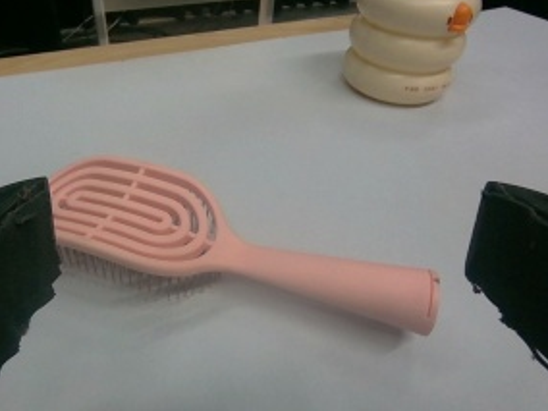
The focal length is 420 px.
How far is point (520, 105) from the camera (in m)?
0.402
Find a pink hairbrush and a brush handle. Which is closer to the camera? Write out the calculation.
Pink hairbrush: at (137, 215), depth ≈ 22.3 cm
Brush handle: at (388, 292), depth ≈ 19.3 cm
Compare the depths: 19.3 < 22.3
Answer: brush handle
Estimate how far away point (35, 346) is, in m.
0.198
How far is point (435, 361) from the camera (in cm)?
20.0
